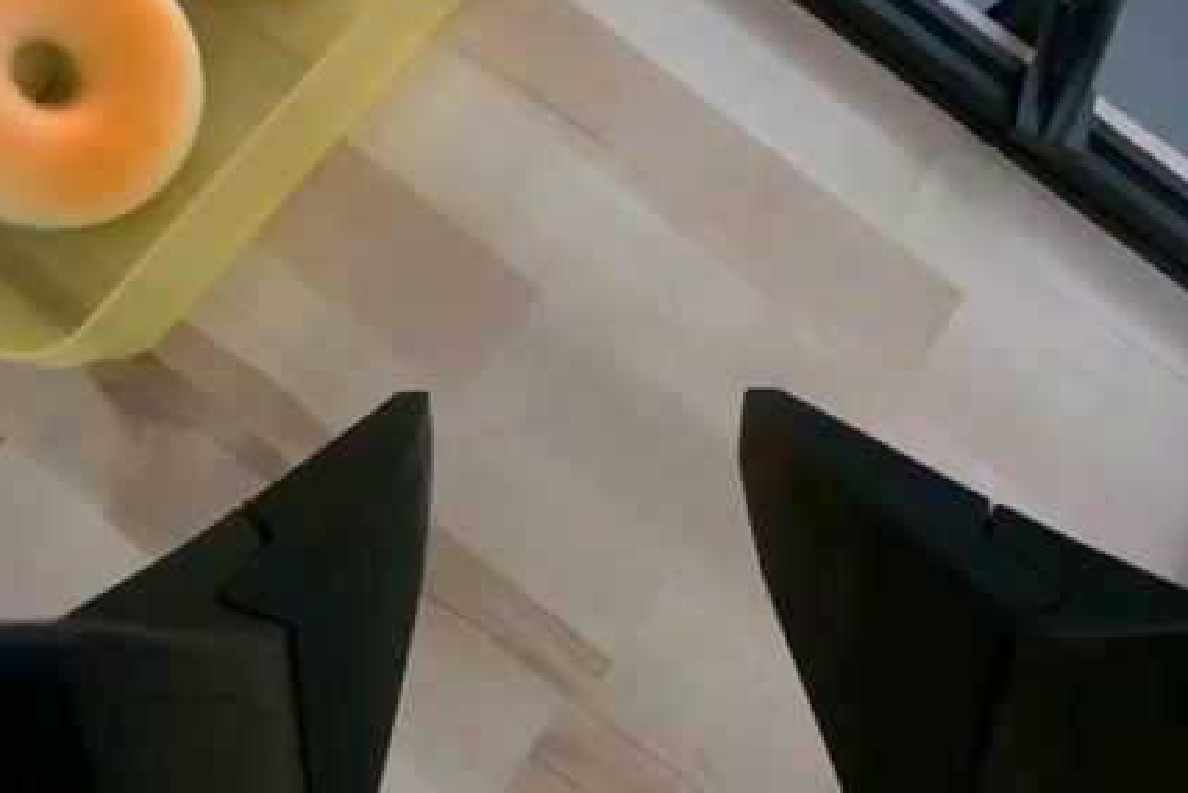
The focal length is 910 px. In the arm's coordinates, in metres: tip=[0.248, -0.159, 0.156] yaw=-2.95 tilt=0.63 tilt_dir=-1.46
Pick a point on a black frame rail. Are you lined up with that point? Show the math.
Black frame rail: at (1016, 98)
Going straight down, the gripper lands at: (528, 495)
Error right in the image ~ 0.164 m
Error up in the image ~ 0.129 m
Image right, in the arm's axes = (cos(yaw), sin(yaw)) = (cos(-2.95), sin(-2.95)) = (-0.982, -0.190)
Image up, in the arm's axes = (-sin(yaw), cos(yaw)) = (0.190, -0.982)
Move = error right * image right + error up * image up = 0.164 * (-0.982, -0.190) + 0.129 * (0.190, -0.982) = (-0.137, -0.158) m
New position = tip + move = (0.248, -0.159) + (-0.137, -0.158) = (0.111, -0.317) m
Distance to move = sqrt((-0.137)**2 + (-0.158)**2) = 0.209 m
Lined up (within 0.02 m)? 0.209 >= 0.02, so no
